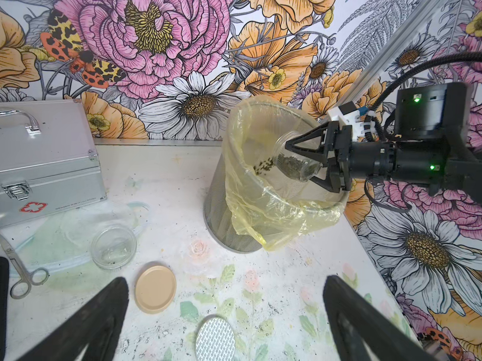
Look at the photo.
1. Do we move right or left to line up with the yellow plastic bag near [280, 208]?
right
2. Please report the left/right offset of the silver metal case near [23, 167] from the gripper.
left 33.0 cm
3. how much further forward from the fingertips to the yellow plastic bag
19.5 cm
4. Estimate how much forward motion is left before the fingertips draw level with the tan lid.
21.3 cm
5. How much left-right adjustment before the fingers are lined up with the tan lid?
left 15.1 cm
